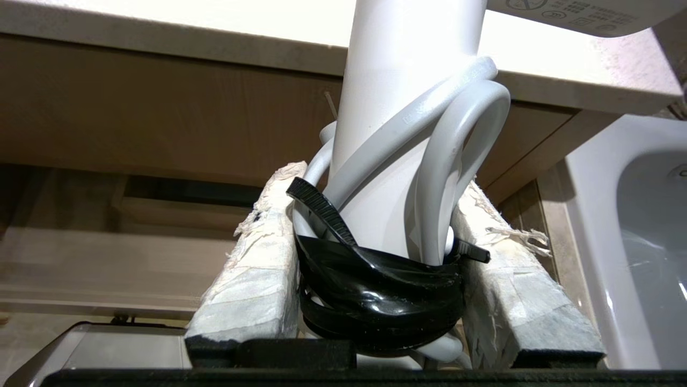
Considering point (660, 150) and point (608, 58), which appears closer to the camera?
point (608, 58)

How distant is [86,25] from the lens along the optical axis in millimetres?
303

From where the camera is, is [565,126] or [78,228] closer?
[565,126]

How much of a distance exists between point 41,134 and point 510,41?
2.078 feet

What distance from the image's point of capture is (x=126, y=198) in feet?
2.260

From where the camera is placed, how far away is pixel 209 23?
0.999ft

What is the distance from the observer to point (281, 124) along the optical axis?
46.9cm

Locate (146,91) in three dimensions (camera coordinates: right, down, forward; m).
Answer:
(-0.237, -0.122, 0.413)

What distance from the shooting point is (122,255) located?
0.746 m

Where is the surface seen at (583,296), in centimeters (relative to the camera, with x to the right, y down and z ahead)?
(38.6, 16.7, 55.2)

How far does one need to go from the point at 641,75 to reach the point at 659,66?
0.121 ft

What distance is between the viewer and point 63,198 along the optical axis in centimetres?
76.4

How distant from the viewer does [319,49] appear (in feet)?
1.067

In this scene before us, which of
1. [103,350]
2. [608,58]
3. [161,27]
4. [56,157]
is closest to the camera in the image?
[161,27]

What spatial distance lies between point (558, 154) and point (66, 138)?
0.735 metres

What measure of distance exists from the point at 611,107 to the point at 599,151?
0.339m

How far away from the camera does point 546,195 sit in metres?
0.627
